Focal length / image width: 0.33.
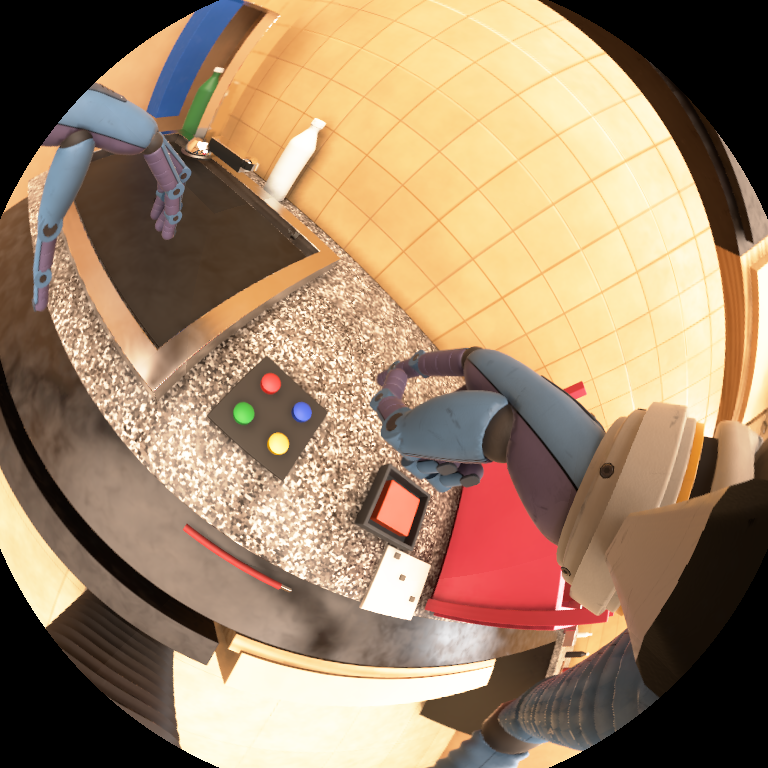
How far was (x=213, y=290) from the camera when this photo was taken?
12.65 inches

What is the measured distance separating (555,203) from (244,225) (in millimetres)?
665

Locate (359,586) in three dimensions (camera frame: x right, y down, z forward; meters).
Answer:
(-0.038, 0.311, 0.298)

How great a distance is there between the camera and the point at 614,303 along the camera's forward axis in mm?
414

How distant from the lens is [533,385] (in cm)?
8.0

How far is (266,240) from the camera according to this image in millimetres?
432

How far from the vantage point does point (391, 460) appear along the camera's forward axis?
44.3cm

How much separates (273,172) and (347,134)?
206 mm

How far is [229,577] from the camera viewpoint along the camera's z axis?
0.23 m

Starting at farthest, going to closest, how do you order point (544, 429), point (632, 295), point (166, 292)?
point (632, 295) → point (166, 292) → point (544, 429)

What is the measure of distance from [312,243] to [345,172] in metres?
0.22

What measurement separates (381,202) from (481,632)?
1204 mm

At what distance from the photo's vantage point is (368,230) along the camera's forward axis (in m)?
0.55

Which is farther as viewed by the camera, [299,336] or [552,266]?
[552,266]

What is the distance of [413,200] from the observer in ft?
1.53

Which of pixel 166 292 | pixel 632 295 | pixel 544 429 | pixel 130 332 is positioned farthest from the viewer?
pixel 632 295

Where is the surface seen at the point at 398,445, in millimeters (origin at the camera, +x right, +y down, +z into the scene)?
(7, 30, 120)

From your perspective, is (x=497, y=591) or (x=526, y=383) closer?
(x=526, y=383)

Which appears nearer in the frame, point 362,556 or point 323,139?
point 362,556

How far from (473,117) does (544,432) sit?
2.042ft

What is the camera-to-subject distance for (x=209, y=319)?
0.28 m

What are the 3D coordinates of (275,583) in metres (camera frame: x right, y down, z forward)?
(-0.156, 0.286, 0.257)

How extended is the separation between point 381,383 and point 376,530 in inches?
9.56
